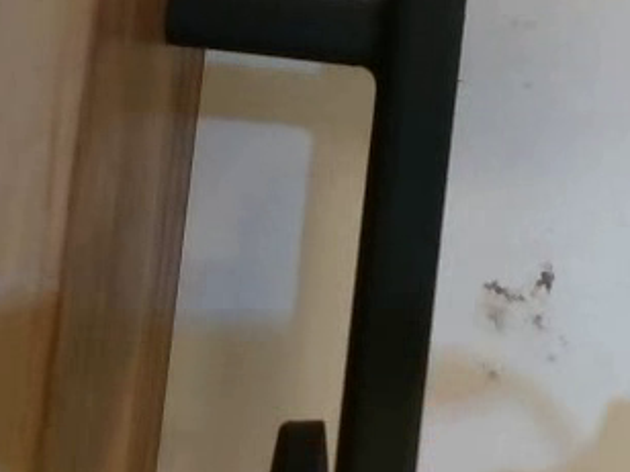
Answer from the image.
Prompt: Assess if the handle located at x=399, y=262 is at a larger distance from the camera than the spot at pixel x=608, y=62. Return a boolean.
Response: False

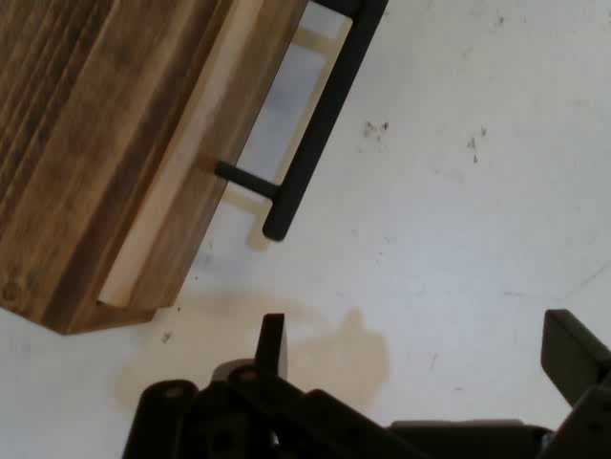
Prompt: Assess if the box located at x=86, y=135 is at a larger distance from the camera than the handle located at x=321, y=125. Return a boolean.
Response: False

